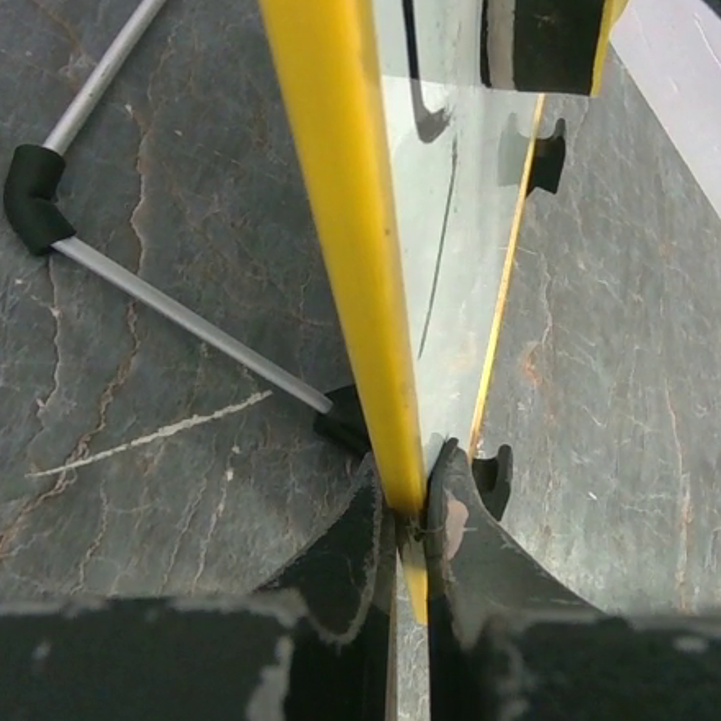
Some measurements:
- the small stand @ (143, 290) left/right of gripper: Left
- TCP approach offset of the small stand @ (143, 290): 5cm
